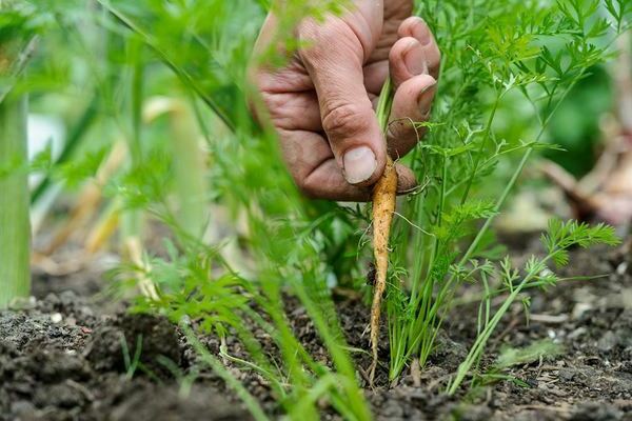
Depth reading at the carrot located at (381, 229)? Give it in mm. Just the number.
539
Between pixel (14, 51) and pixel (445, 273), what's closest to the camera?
pixel (445, 273)
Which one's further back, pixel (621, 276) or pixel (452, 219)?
pixel (621, 276)
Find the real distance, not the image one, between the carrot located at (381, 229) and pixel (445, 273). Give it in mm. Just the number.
35
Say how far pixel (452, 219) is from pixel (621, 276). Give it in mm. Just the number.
274
